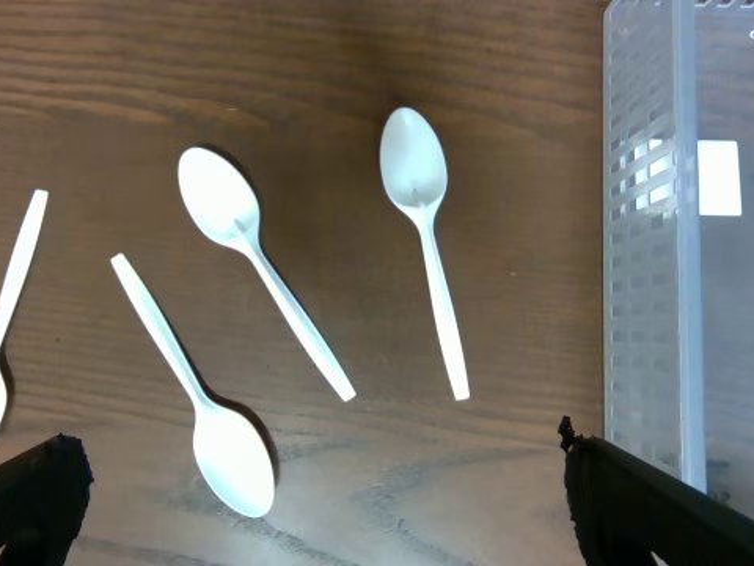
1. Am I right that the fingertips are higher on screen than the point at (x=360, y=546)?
Yes
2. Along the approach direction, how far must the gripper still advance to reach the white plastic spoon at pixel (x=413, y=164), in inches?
About 9in
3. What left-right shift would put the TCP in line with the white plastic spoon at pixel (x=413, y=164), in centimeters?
Right 5cm
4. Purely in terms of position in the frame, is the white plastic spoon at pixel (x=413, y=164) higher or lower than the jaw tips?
Higher
